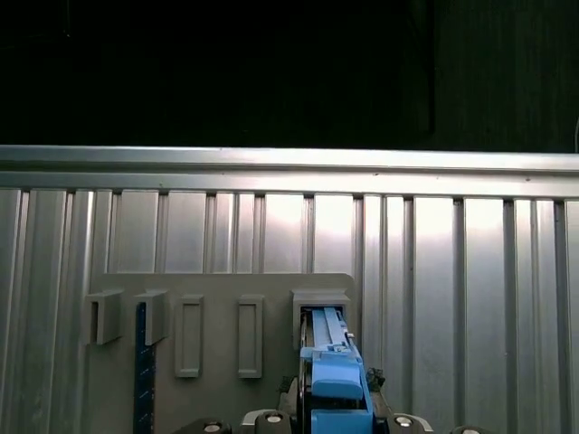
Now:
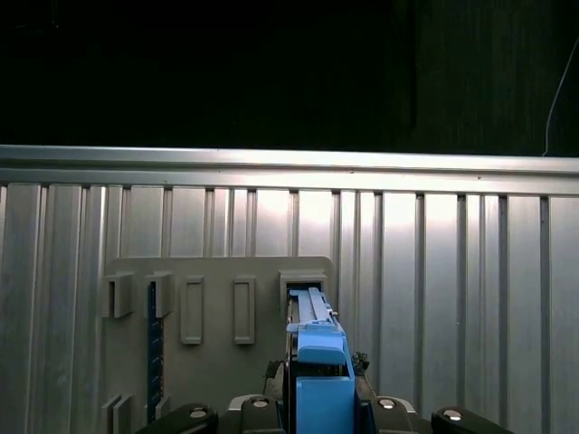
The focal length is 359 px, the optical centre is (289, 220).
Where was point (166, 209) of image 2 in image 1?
[162, 217]
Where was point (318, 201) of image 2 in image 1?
[338, 207]
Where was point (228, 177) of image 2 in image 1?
[232, 180]
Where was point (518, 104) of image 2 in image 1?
[545, 108]
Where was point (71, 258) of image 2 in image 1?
[52, 273]
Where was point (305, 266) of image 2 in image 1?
[322, 285]
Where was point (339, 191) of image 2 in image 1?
[362, 195]
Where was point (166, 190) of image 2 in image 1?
[162, 195]
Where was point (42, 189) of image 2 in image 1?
[23, 194]
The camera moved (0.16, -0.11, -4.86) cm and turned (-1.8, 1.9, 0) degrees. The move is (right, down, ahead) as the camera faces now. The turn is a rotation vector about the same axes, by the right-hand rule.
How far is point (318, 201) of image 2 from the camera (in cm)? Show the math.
In image 1: (338, 207)
Lens distortion: small
Without the rotation = (338, 207) rotated by (1.8, -1.9, 0) degrees = (326, 196)
Shift in x = 326 − 318 = 8 px, too small to triangulate
Depth by eye ≈ 33.4 cm
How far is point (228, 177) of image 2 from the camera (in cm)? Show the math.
In image 1: (232, 180)
Lens distortion: small
Without the rotation = (232, 180) rotated by (1.8, -1.9, 0) degrees = (219, 168)
Shift in x = 219 − 228 = -9 px, too small to triangulate
Depth by eye ≈ 33.4 cm
